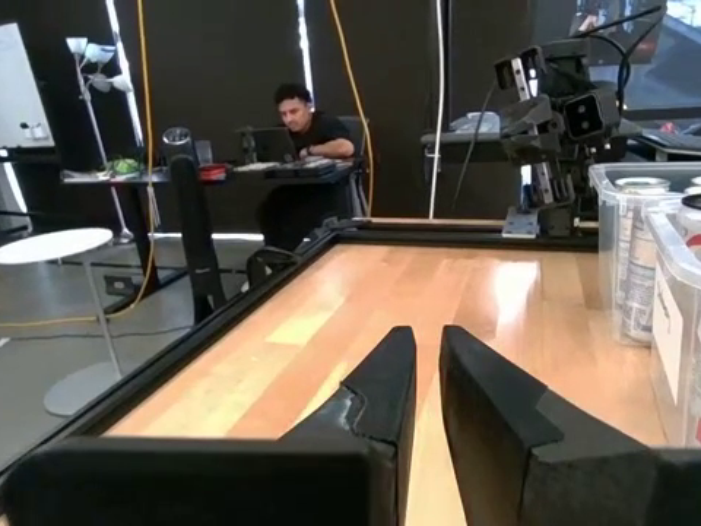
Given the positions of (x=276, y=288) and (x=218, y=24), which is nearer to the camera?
(x=276, y=288)

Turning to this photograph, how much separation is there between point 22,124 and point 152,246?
174.7 centimetres

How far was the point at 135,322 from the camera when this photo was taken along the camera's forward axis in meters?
2.69

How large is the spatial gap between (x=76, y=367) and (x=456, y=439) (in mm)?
2586

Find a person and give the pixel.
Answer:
(300, 139)

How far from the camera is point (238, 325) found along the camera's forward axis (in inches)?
22.33

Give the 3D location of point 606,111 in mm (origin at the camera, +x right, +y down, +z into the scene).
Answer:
(286, -169, 515)

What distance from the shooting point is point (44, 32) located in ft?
11.94

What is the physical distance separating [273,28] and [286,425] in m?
3.10

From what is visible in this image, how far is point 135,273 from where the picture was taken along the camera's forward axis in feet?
10.77

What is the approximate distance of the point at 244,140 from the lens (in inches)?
96.63

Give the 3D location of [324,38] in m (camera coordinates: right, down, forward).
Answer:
(-0.154, -1.373, 2.910)

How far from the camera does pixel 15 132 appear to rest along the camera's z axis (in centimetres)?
381.7

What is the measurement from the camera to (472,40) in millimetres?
1123

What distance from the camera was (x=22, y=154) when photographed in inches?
151.87

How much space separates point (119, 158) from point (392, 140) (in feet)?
5.48

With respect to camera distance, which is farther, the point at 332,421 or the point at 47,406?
the point at 47,406

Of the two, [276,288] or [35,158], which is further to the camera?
[35,158]
